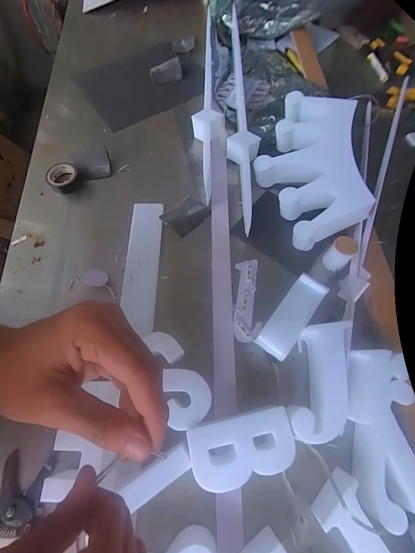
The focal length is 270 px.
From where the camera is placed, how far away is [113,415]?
141mm

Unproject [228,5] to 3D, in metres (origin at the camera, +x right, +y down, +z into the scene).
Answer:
(0.051, -0.658, 0.651)

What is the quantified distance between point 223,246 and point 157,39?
710 mm

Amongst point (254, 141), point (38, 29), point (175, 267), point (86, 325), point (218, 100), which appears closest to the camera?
point (86, 325)

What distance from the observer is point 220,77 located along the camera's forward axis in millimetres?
591

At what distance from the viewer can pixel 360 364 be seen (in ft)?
1.056

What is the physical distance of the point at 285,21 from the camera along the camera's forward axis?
64.2 centimetres

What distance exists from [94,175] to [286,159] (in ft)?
1.125

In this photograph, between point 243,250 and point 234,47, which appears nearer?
point 243,250

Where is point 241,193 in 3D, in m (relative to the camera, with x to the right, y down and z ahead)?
(0.060, -0.146, 0.472)

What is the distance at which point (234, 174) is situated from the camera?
0.504 m

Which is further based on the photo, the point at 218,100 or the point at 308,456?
the point at 218,100

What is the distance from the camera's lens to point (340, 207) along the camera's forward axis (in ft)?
1.274

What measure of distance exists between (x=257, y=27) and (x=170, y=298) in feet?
2.390

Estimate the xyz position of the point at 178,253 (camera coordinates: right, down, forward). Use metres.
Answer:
(-0.045, -0.036, 0.424)

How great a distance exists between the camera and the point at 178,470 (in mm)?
271

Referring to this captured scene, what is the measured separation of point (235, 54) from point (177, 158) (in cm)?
36.5

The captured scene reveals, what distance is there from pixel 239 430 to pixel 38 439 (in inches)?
10.08

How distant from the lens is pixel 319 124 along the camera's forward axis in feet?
1.465

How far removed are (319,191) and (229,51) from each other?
0.495m

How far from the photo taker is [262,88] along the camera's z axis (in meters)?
0.588

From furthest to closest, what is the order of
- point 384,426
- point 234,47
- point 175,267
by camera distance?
1. point 234,47
2. point 175,267
3. point 384,426

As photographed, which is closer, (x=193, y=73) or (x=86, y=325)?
(x=86, y=325)
